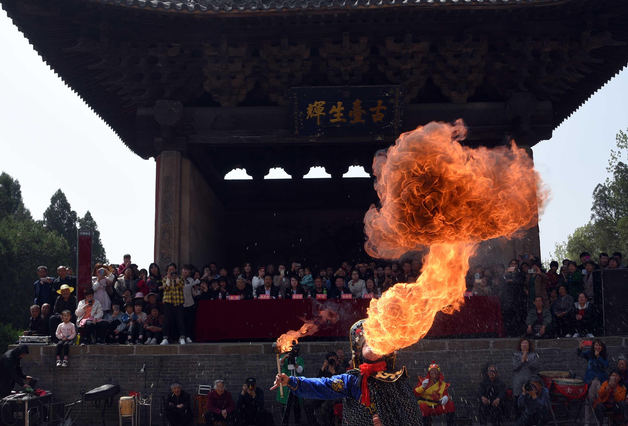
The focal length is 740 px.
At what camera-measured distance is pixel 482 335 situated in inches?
490

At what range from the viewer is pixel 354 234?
20002 mm

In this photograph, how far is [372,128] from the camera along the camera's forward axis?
14224 millimetres

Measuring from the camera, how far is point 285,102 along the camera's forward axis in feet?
46.6

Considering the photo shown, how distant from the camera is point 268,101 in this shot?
1520cm

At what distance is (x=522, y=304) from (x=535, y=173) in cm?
229

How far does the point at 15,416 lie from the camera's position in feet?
37.4

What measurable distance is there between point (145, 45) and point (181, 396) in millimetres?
6245

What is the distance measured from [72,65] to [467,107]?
25.3ft

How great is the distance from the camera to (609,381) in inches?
445

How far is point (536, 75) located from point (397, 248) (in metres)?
4.26

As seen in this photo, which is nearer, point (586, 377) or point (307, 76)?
point (586, 377)

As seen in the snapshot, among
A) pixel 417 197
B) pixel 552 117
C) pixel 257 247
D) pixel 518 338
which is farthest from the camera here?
pixel 257 247

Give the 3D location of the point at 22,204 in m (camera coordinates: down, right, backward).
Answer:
(-0.67, -22.50, -56.89)

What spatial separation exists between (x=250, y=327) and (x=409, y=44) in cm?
578

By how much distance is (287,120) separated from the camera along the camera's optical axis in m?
14.4

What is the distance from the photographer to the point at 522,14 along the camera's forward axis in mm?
12690

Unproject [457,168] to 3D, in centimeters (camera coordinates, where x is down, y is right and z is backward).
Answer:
(-63, 206, -1057)

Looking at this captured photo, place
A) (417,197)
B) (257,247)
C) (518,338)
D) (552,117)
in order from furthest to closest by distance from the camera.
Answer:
(257,247) → (552,117) → (518,338) → (417,197)

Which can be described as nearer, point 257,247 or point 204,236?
point 204,236

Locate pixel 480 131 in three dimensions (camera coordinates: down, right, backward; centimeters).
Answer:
(-160, 328, -1450)

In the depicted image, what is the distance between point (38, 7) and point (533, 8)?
8.41m
